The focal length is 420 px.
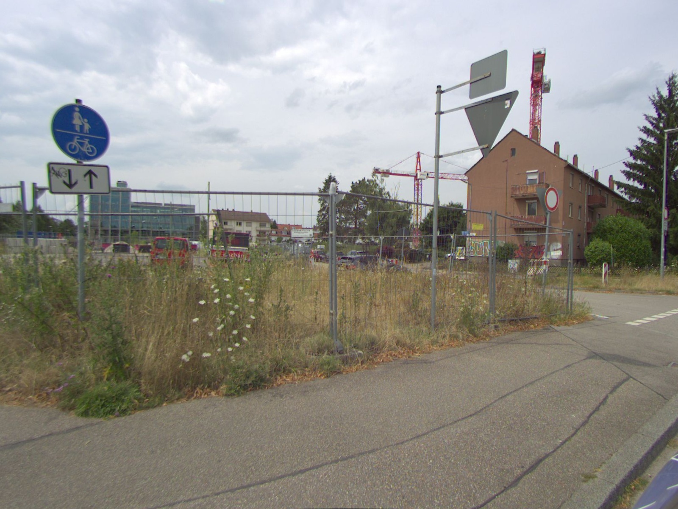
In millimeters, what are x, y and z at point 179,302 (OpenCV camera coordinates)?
(-1853, 535, 4934)

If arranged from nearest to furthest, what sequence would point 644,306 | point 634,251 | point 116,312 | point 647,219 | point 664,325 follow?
point 116,312 → point 664,325 → point 644,306 → point 634,251 → point 647,219

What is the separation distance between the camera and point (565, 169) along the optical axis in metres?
37.4

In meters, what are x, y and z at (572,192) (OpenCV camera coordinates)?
(21.92, -5.55, 38.93)

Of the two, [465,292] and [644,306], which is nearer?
[465,292]

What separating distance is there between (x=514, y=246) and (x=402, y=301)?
31318mm

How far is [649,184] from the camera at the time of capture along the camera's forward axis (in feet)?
139

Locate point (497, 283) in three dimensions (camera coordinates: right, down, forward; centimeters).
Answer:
(290, 50, 765)

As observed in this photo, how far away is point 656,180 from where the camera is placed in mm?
38516

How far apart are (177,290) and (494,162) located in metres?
41.5

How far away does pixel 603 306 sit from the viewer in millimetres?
12711

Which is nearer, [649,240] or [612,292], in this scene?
[612,292]

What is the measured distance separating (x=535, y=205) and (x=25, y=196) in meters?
45.9

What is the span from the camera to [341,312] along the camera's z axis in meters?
6.57

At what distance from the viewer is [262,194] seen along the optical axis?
195 inches

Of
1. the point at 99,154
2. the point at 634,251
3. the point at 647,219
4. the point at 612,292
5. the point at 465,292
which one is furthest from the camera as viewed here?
the point at 647,219

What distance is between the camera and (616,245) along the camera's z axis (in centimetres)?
3740

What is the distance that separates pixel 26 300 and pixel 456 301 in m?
5.84

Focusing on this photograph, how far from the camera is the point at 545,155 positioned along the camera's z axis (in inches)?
1516

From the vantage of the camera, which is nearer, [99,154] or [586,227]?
[99,154]

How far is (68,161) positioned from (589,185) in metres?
48.4

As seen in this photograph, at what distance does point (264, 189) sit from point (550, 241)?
39027 millimetres

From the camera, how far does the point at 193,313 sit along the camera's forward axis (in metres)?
5.84
